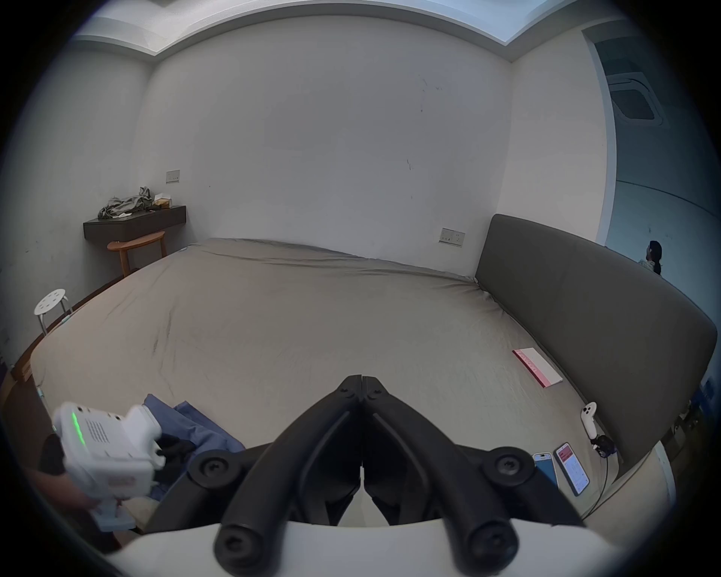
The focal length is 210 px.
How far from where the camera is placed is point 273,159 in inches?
45.05

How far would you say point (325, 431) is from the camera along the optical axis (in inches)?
2.60

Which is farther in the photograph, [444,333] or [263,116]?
[263,116]

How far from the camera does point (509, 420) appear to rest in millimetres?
391

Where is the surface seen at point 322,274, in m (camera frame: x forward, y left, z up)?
(1.033, 0.186, 0.072)

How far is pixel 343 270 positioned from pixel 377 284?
0.208 m

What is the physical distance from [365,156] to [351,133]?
6.96 inches

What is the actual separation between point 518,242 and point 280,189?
1478 millimetres

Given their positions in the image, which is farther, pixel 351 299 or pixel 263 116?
pixel 263 116

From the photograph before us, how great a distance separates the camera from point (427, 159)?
114.4 cm

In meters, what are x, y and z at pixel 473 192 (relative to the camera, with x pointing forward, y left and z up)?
(1.216, -0.763, 0.650)

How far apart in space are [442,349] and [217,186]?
1682 millimetres

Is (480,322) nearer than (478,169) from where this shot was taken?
Yes

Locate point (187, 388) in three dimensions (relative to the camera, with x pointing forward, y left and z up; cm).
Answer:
(33.6, 37.9, -21.8)

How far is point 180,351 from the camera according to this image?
1.365 ft

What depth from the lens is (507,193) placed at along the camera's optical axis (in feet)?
3.719

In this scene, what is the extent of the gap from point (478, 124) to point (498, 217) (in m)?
0.670

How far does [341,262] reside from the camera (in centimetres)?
124.4

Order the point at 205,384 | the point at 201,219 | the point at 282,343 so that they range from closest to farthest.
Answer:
the point at 205,384
the point at 282,343
the point at 201,219

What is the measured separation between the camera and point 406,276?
121.6 cm

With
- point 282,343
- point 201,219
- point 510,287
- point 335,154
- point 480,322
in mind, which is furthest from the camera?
point 201,219

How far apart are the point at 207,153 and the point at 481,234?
2075 millimetres

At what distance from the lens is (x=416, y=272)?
51.12 inches
